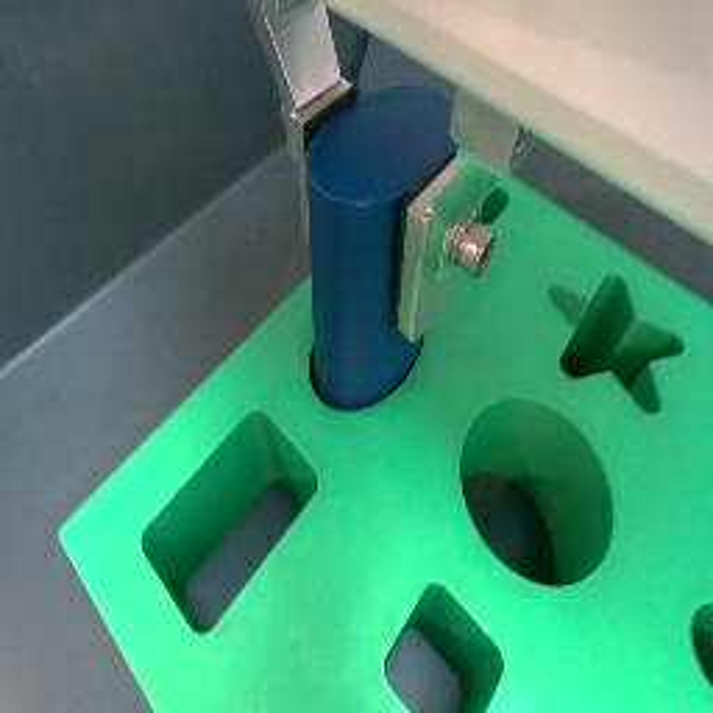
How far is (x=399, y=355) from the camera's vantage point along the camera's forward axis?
15.1 cm

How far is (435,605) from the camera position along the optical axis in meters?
0.148

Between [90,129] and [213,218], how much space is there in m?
0.079

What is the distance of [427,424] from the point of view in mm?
163

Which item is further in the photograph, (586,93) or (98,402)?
(98,402)

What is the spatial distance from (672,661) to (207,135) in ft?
0.963

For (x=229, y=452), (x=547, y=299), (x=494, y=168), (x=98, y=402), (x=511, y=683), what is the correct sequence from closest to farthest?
(x=494, y=168) < (x=511, y=683) < (x=229, y=452) < (x=547, y=299) < (x=98, y=402)

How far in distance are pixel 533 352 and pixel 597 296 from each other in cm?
5.1

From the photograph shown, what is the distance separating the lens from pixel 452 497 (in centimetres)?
15.0

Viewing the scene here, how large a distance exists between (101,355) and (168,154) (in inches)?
3.85

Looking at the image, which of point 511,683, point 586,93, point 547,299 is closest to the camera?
point 586,93

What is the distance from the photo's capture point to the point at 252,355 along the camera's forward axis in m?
0.176

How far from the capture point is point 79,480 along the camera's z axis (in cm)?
20.2

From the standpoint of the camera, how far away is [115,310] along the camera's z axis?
249mm

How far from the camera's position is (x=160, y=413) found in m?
0.219

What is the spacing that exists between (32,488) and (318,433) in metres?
0.143

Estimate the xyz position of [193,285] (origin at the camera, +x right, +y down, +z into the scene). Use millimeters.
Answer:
(-92, -32, 259)

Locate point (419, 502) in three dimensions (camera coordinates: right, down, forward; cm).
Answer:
(2.4, 3.8, 14.9)

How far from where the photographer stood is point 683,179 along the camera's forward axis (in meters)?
0.062

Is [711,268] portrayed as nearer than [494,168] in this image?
No

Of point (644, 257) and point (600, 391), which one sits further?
point (644, 257)

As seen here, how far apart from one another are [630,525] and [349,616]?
0.098 m

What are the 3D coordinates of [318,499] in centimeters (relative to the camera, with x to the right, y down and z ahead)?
(-1.0, 3.7, 14.8)
